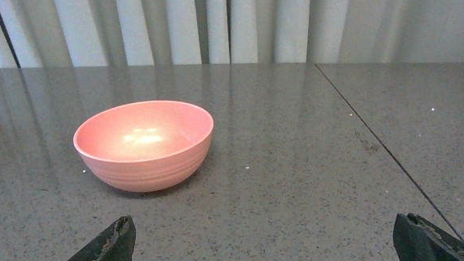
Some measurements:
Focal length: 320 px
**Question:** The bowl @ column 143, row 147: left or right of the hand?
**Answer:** left

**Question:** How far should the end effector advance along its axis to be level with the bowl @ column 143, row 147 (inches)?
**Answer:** 9.8 inches

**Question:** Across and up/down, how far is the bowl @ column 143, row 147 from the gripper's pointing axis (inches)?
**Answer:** left by 4.3 inches; down by 4.5 inches

